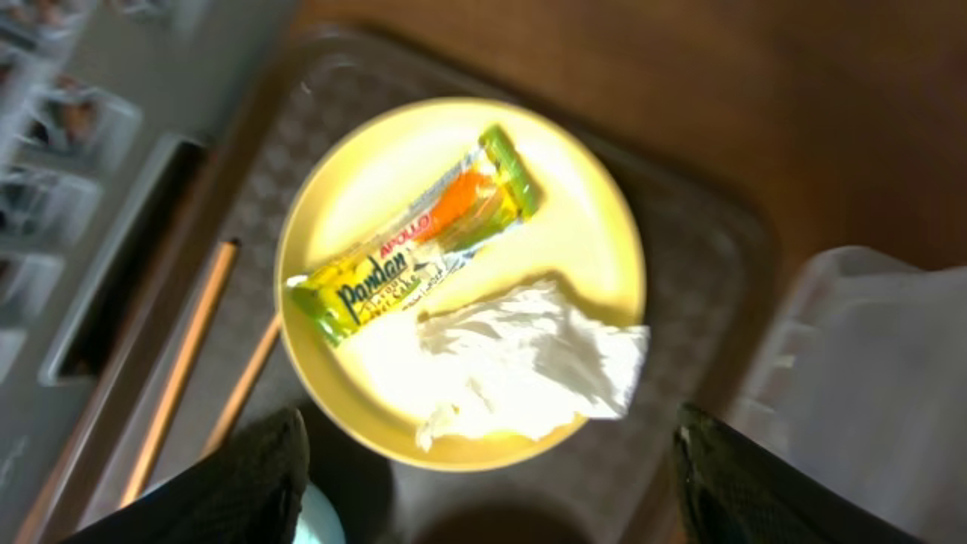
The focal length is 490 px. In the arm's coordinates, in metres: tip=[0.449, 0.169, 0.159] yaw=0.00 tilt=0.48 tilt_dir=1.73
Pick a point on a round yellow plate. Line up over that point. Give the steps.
Round yellow plate: at (576, 244)
Spot straight below the gripper: (505, 349)
Error right in the picture ≈ 0.037 m
Error up in the picture ≈ 0.056 m
Picture right, in the arm's axes = (cos(yaw), sin(yaw)) = (cos(0.00), sin(0.00)) = (1.000, 0.000)
Picture up, in the arm's axes = (-sin(yaw), cos(yaw)) = (0.000, 1.000)
Move = error right × picture right + error up × picture up = 0.037 × (1.000, 0.000) + 0.056 × (0.000, 1.000) = (0.037, 0.056) m
Target = tip + move = (0.449, 0.169) + (0.037, 0.056) = (0.486, 0.225) m
Length of the move = √(0.037² + 0.056²) = 0.067 m
Lined up to begin with (within 0.02 m)? 0.067 ≥ 0.02, so no
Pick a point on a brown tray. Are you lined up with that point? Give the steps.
Brown tray: at (354, 74)
Spot straight below the gripper: (505, 349)
Error right in the picture ≈ -0.085 m
Error up in the picture ≈ 0.151 m
Picture right, in the arm's axes = (cos(yaw), sin(yaw)) = (cos(0.00), sin(0.00)) = (1.000, 0.000)
Picture up, in the arm's axes = (-sin(yaw), cos(yaw)) = (0.000, 1.000)
Move = error right × picture right + error up × picture up = -0.085 × (1.000, 0.000) + 0.151 × (0.000, 1.000) = (-0.085, 0.151) m
Target = tip + move = (0.449, 0.169) + (-0.085, 0.151) = (0.364, 0.320) m
Length of the move = √((-0.085)² + 0.151²) = 0.173 m
Lined up (within 0.02 m)? 0.173 ≥ 0.02, so no
